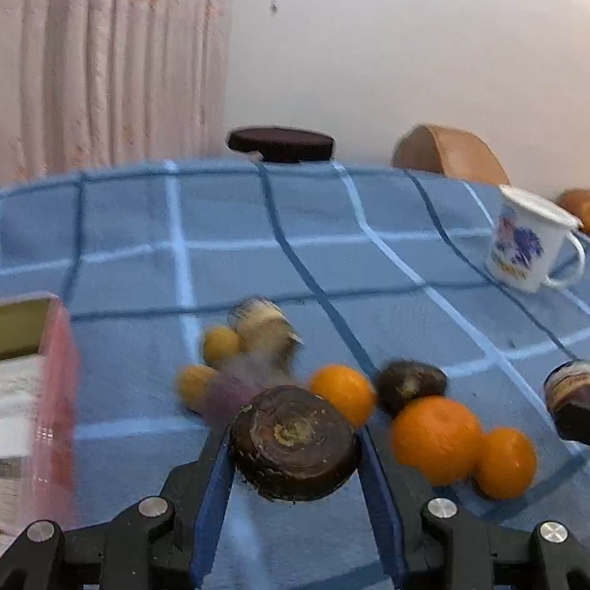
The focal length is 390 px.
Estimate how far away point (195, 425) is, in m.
0.20
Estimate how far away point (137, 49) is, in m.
1.26
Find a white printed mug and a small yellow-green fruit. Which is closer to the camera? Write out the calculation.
White printed mug: pixel (531, 229), depth ≈ 33.8 cm
Small yellow-green fruit: pixel (221, 342), depth ≈ 22.6 cm
Compare the depths: 22.6 < 33.8
Answer: small yellow-green fruit
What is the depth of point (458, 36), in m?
1.75
